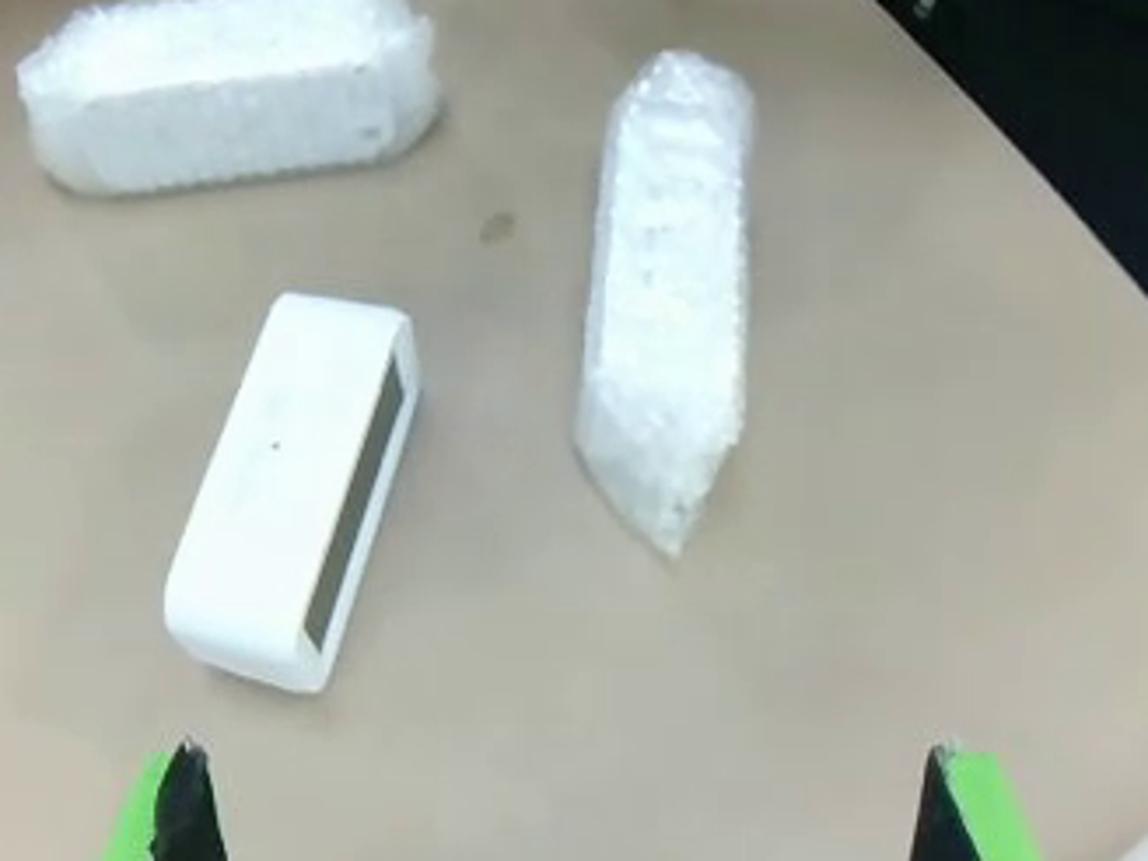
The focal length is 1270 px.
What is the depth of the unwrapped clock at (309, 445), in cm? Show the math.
True size: about 13.8 cm
Endpoints: (233, 675), (357, 303)
Size in pixels = sqrt((357 - 233)^2 + (675 - 303)^2) = 392 px
Depth = focal length * true size / size in pixels = 1270 * 13.8 / 392 = 44.7 cm
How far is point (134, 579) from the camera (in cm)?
48.1
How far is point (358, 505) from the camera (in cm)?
44.7
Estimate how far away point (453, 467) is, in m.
0.502
